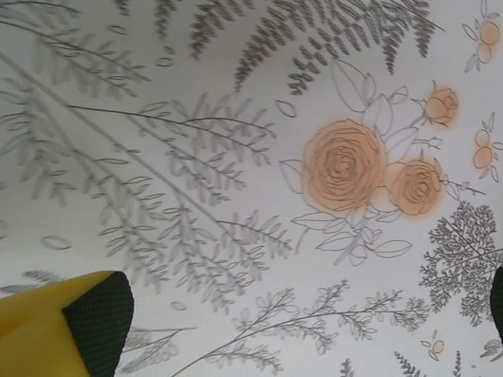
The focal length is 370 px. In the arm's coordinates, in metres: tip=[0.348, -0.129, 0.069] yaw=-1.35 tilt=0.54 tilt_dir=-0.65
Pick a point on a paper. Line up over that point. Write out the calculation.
Paper: pixel (309, 124)
Going straight down, the gripper lands at: (250, 223)
Gap right in the picture: about 0.025 m
Gap up in the picture: about 0.037 m
Picture right, in the arm's axes = (cos(yaw), sin(yaw)) = (cos(-1.35), sin(-1.35)) = (0.219, -0.976)
Picture up, in the arm's axes = (-sin(yaw), cos(yaw)) = (0.976, 0.219)
Move = gap right * picture right + gap up * picture up = 0.025 * (0.219, -0.976) + 0.037 * (0.976, 0.219) = (0.042, -0.016) m
Goal = tip + move = (0.348, -0.129) + (0.042, -0.016) = (0.390, -0.145) m
Distance to move = sqrt(0.042^2 + (-0.016)^2) = 0.045 m
Already lined up (within 0.02 m)? 0.045 >= 0.02, so no
